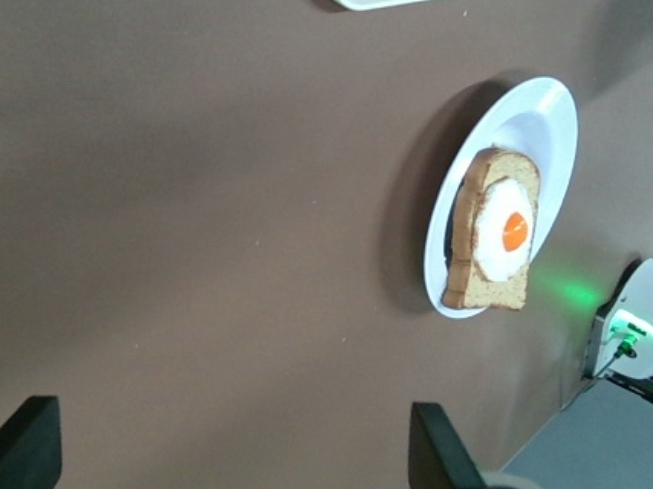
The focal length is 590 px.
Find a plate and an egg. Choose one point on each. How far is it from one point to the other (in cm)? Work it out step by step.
Plate: at (532, 119), depth ~ 50.7 cm
Egg: at (505, 219), depth ~ 50.0 cm
Difference across the image ~ 8.9 cm
Depth difference = 50.7 - 50.0 = 0.7 cm
Total distance = sqrt(difference across the image**2 + depth difference**2) = sqrt(8.9**2 + 0.7**2) = 8.9 cm
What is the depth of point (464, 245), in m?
0.491
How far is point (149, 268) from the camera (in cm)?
33.2
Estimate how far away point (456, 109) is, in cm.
46.9
